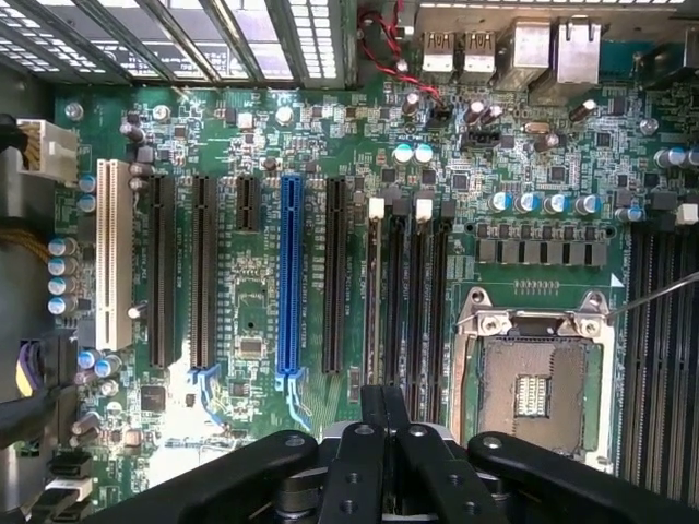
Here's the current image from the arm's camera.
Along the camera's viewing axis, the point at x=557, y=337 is twenty centimetres out.
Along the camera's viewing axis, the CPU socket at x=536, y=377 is twenty centimetres out.
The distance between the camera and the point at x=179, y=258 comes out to twenty centimetres.
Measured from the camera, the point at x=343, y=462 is nine centimetres away.
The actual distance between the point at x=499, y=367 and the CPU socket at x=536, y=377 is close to two centimetres.
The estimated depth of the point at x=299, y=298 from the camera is twenty centimetres.
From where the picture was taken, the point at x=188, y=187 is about twenty centimetres away.
